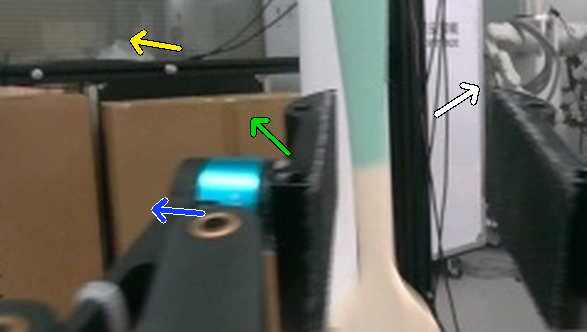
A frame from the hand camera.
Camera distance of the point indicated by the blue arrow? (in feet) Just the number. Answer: 6.1
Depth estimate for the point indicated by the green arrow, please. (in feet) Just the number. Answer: 6.6
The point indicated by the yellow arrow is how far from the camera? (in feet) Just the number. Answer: 9.1
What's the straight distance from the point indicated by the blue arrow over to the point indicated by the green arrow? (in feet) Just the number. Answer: 1.5
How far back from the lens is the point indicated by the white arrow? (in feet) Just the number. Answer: 8.3
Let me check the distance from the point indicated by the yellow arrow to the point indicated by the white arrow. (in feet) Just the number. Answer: 5.7
